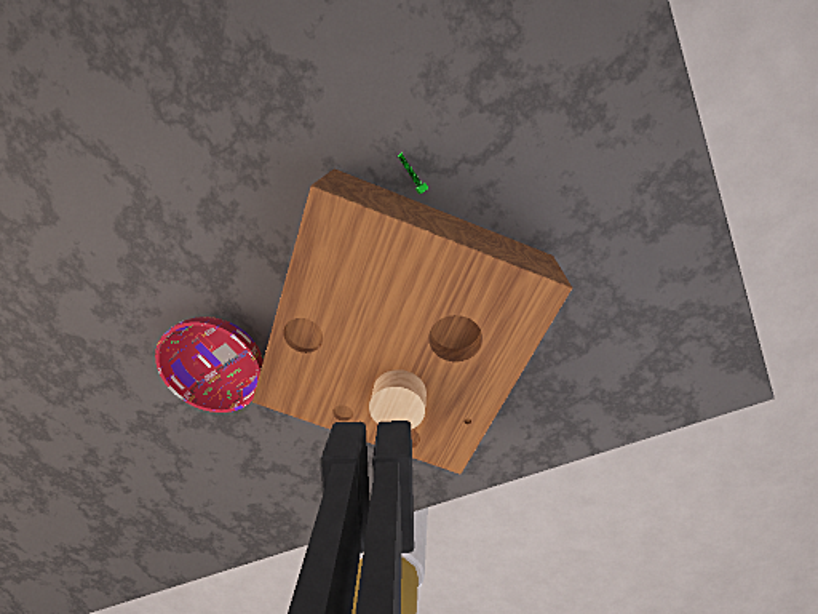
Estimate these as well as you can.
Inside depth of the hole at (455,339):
1.9 centimetres
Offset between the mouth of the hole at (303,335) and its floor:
0.6 centimetres
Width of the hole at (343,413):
1.7 centimetres
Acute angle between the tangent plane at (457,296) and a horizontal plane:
0 degrees
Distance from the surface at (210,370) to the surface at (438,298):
25.6 centimetres
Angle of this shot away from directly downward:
26 degrees
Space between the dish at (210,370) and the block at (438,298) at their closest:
0.9 centimetres
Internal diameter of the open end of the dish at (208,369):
9.1 centimetres
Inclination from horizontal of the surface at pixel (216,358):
0 degrees
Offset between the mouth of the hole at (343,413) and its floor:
0.5 centimetres
